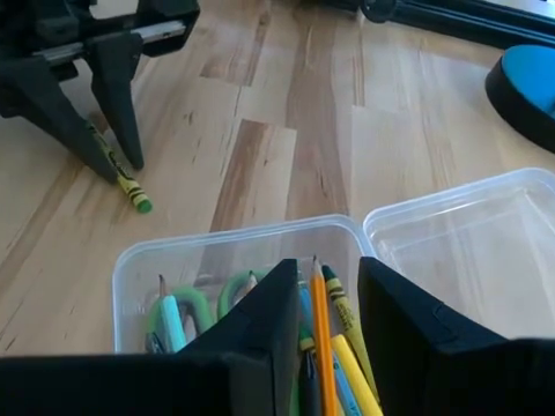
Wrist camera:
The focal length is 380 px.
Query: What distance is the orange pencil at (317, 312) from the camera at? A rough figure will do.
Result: Its depth is about 183 millimeters.
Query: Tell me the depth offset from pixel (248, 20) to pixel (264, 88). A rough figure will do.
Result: Looks like -60 millimeters.
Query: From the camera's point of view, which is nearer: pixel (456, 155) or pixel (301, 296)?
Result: Pixel (301, 296) is the nearer one.
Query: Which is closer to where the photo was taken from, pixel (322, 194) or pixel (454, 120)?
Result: Pixel (322, 194), it seems.
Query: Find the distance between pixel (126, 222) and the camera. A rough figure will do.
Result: It's roughly 219 millimeters from the lens.
